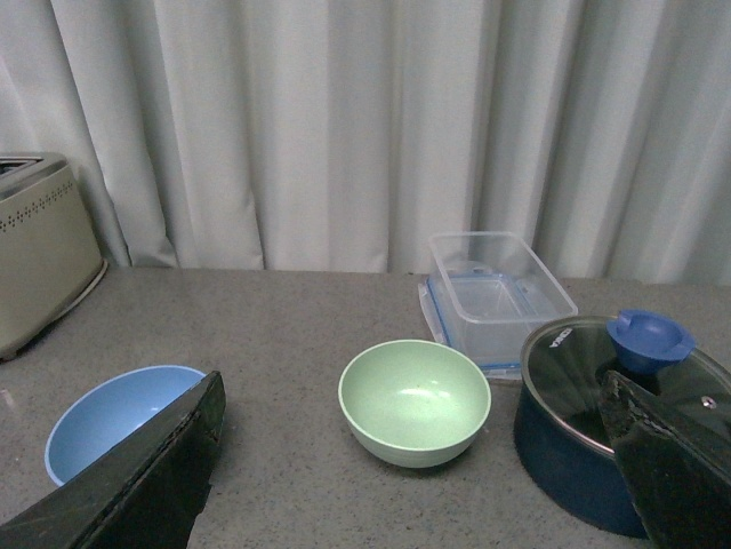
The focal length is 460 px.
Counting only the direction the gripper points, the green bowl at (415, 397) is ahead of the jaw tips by 10.3 inches.
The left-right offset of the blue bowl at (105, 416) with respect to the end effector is 9.6 inches to the left.
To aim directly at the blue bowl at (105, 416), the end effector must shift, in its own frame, down.
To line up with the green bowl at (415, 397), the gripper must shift right.
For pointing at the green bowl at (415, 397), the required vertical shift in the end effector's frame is down.
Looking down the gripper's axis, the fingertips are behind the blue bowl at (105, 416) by 8.4 inches.
